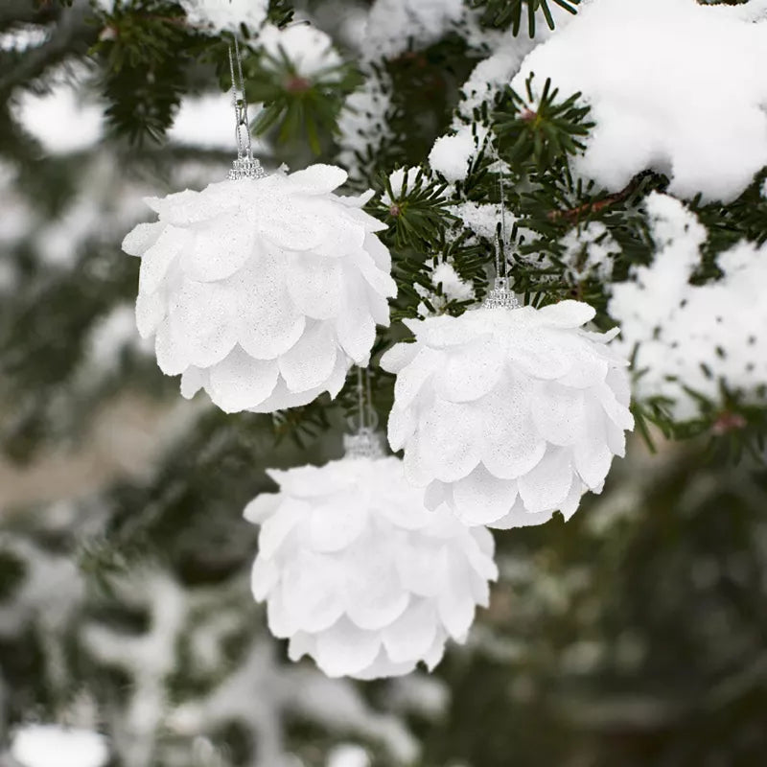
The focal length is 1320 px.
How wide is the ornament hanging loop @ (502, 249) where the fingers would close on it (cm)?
0.4 cm.
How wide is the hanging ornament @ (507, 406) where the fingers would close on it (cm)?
7.8 cm.
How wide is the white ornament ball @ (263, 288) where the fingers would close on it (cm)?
7.9 cm.
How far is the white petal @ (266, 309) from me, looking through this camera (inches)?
15.8 in.
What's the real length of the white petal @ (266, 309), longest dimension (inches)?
1.2 in.
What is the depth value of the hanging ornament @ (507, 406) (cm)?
40.1 cm.
